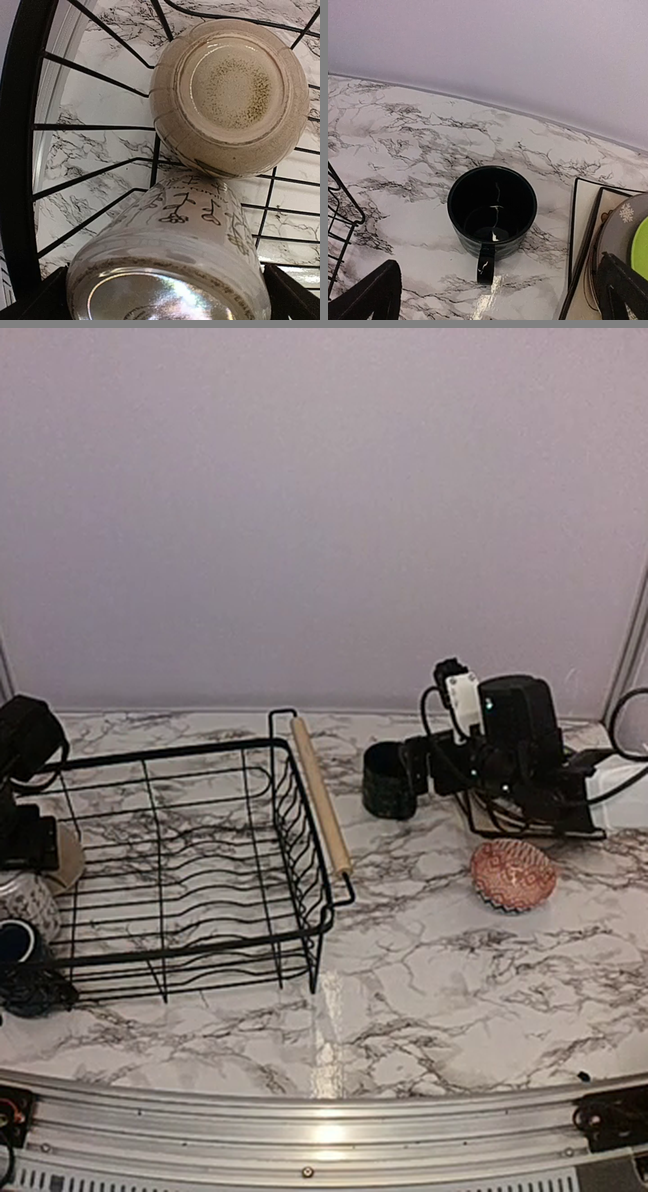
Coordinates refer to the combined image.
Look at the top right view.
**Sideways, where's the square cream plate at pixel (583, 199) compared to the fingertips?
(A) 12.0 centimeters right (B) 12.0 centimeters left**
A

**To center the gripper on the grey round plate at pixel (618, 223), go left or right?
(A) right (B) left**
A

**What's the approach-axis offset to the grey round plate at pixel (618, 223) from the fingertips?
(A) 12.2 centimeters (B) 7.8 centimeters**
A

**Estimate the distance from the camera to the square cream plate at pixel (583, 199).
(A) 29.8 centimeters (B) 59.5 centimeters**
A

